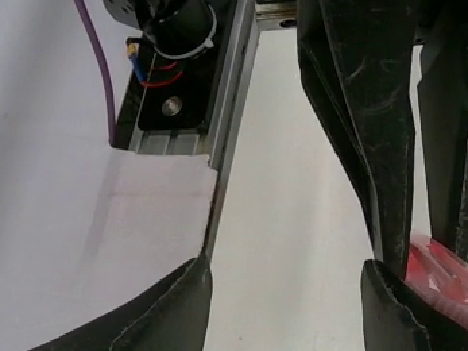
The gripper needs to line up with the pink highlighter near <456, 290>; what side-to-side move does that take? Roughly is fine.
From here, 40 millimeters right.
distance from camera to the pink highlighter near <456, 290>? Roughly is fine.
The camera is 119 millimeters from the pink highlighter near <456, 290>.
